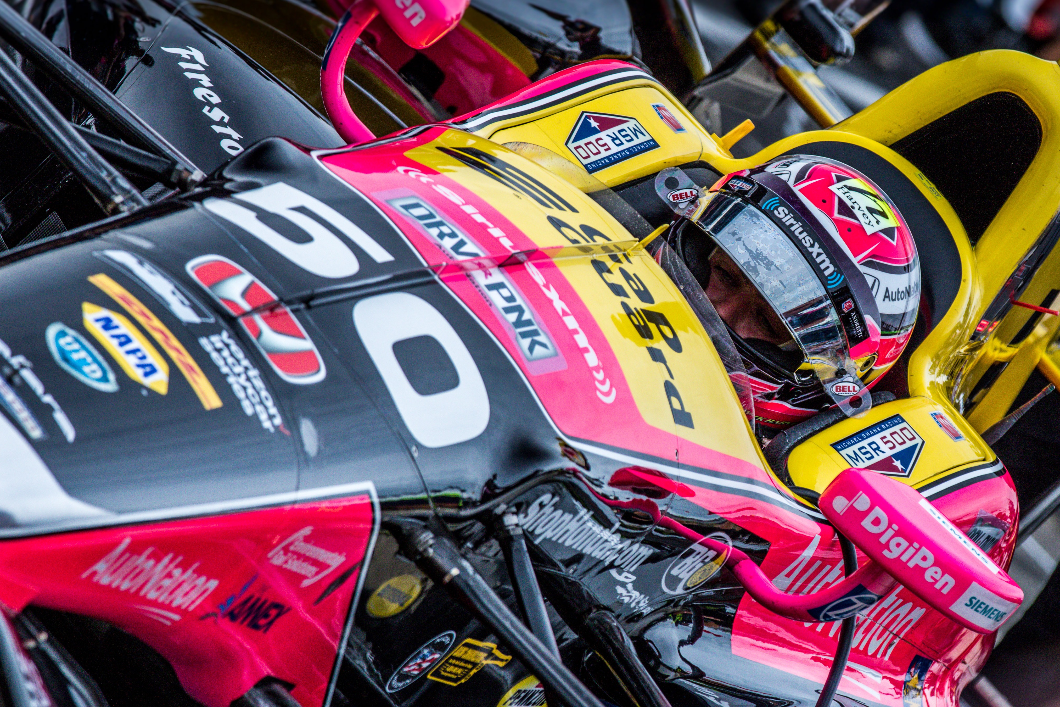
more distant: the sponsor decal at <645, 326> or the helmet visor at <789, 294> - The helmet visor.
lens-to-driver's helmet distance - 1.33 metres.
estimated 3D distance, the helmet visor at <789, 294> to the driver's helmet at <810, 280> - 0.03 metres.
